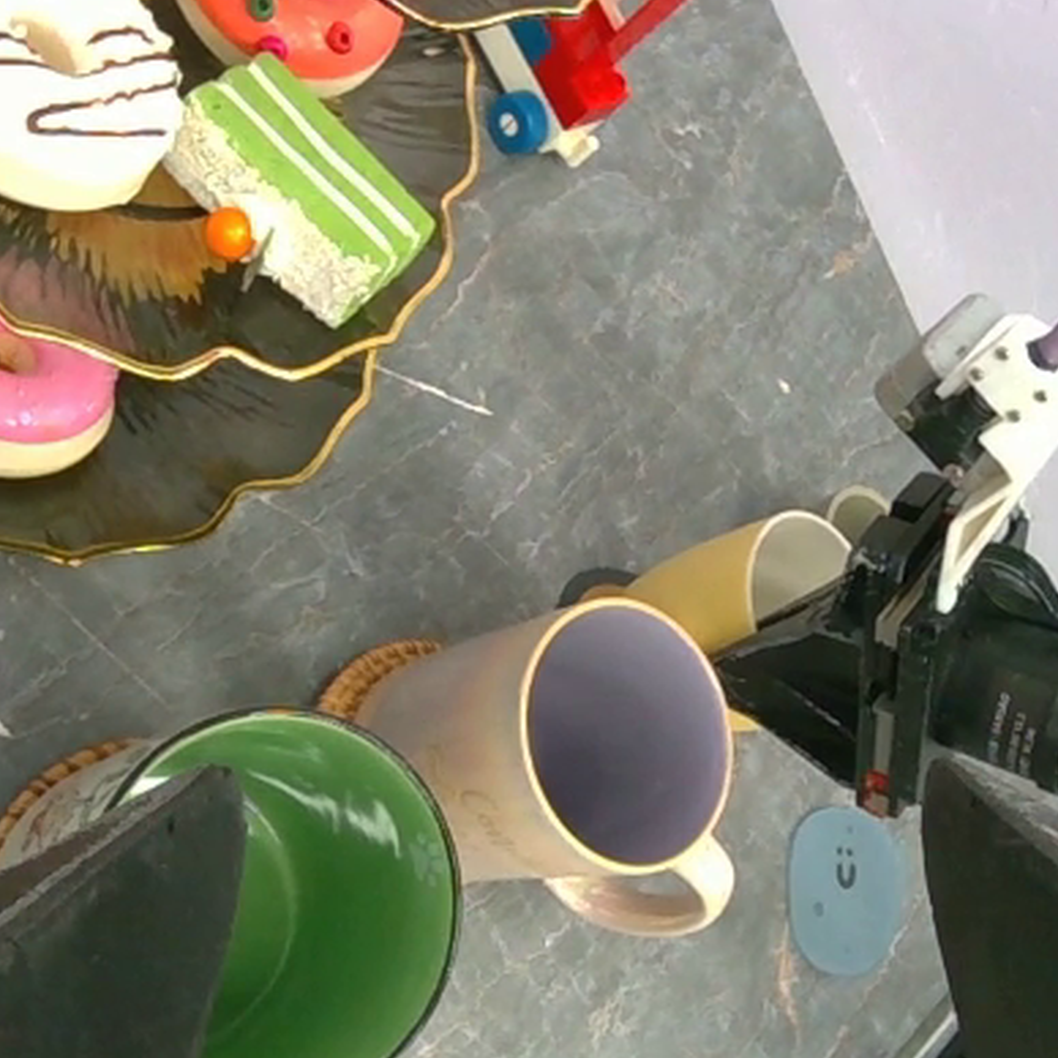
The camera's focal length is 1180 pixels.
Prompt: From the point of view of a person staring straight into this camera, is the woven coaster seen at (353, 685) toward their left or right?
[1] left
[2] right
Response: 2

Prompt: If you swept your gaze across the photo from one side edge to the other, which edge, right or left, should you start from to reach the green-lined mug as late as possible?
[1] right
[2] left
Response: 1

